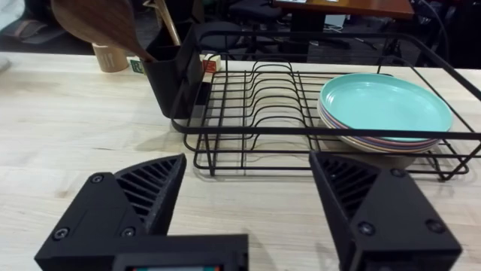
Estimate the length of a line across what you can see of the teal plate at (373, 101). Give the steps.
Actual span ≈ 17.4 cm
Edge pixels: (320, 99), (445, 104)
Span in the image = √((445 - 320)² + (104 - 99)²) = 125 px
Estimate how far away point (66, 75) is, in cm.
59.4
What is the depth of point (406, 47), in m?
2.896
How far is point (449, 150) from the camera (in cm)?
41.1
